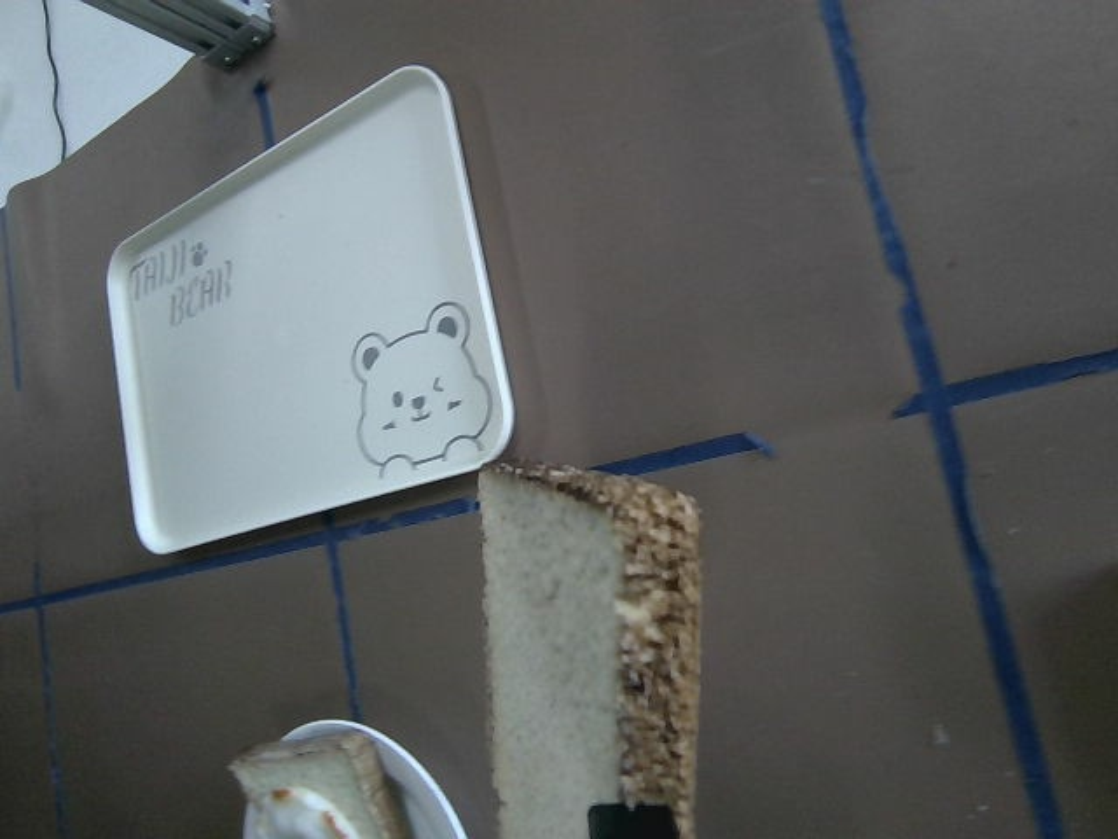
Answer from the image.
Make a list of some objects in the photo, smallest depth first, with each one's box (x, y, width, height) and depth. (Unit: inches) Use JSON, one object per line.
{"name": "white bowl", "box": [243, 720, 225, 119], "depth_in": 18.9}
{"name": "white bear tray", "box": [108, 66, 404, 486], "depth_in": 22.8}

